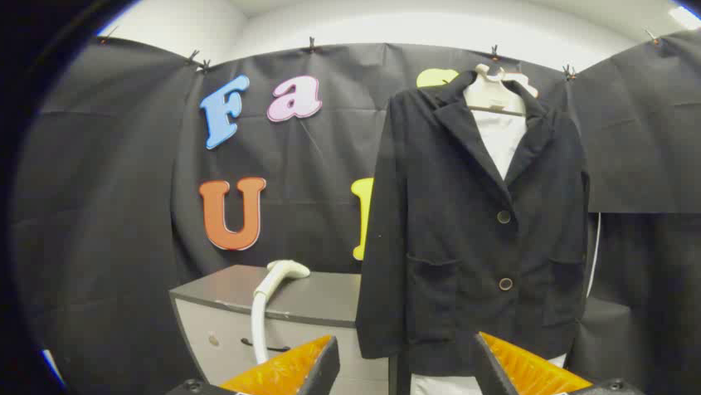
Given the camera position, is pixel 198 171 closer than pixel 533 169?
No

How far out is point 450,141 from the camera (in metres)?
0.44

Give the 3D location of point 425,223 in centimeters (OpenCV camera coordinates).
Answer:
(11.9, 4.7, 41.4)

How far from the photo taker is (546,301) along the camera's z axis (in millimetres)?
347

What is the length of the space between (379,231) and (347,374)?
0.34m

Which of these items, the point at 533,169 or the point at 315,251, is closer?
the point at 533,169

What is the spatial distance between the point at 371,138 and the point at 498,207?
1.945ft

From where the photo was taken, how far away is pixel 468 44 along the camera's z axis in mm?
922

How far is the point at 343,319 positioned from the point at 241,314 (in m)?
0.21

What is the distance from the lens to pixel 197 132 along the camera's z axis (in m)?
0.96

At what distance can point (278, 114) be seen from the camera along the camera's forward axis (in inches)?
36.84

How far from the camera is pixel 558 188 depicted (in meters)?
0.39

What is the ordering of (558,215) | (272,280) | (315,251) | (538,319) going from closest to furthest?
(538,319) < (558,215) < (272,280) < (315,251)

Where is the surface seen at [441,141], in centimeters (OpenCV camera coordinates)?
(15.3, -11.6, 43.9)

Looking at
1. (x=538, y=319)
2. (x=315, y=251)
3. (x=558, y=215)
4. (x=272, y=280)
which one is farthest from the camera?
(x=315, y=251)

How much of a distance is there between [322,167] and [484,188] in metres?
0.61

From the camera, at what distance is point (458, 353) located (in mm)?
333

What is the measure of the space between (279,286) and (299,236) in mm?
329

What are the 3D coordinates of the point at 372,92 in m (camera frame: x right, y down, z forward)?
(0.061, -0.449, 0.921)

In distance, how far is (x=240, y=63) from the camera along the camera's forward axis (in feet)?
3.19

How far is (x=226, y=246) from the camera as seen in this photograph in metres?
0.94

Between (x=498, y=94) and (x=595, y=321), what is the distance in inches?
40.02

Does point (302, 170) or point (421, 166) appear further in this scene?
point (302, 170)
